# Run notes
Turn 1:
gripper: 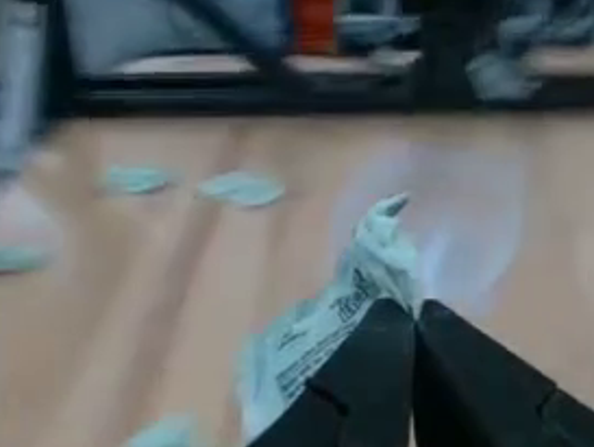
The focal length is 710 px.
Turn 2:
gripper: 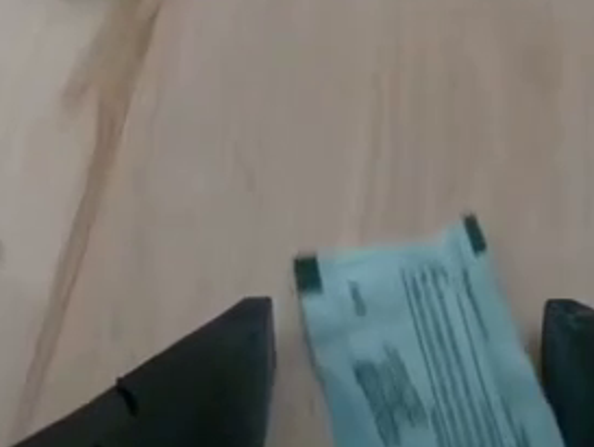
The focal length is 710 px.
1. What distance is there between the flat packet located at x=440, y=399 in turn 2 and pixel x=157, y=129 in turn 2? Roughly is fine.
3 inches
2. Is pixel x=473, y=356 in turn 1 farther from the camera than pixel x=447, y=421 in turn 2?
no
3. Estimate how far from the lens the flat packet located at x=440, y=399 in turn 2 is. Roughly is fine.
4 inches
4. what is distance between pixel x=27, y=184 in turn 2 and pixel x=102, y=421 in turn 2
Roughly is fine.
3 inches
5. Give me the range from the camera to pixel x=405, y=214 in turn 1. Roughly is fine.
19 inches
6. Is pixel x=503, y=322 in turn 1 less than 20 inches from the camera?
yes
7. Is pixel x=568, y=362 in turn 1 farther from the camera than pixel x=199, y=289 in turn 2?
yes
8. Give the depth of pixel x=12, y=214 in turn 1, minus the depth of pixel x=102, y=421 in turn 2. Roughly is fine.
18 inches
